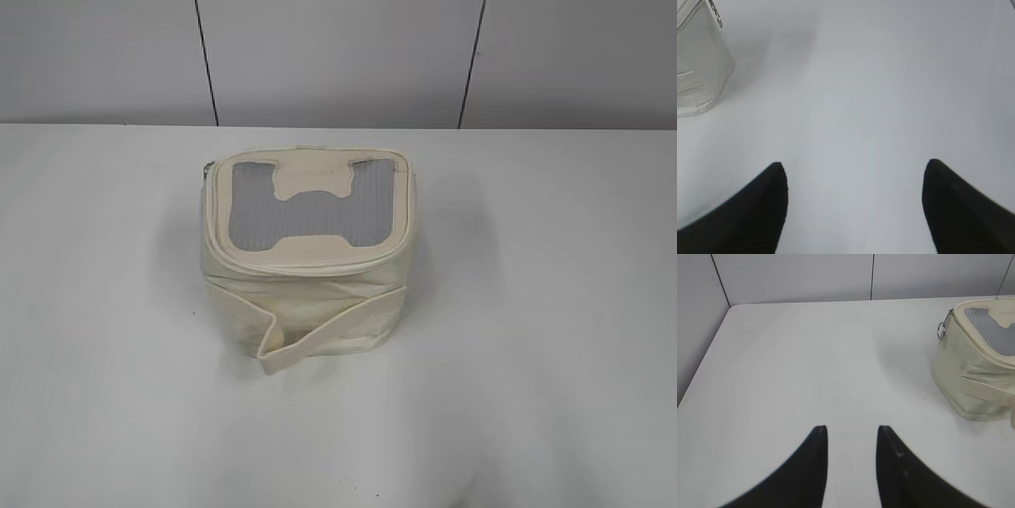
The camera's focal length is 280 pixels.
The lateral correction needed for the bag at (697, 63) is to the left.
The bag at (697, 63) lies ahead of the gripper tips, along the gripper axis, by 28.2 centimeters.
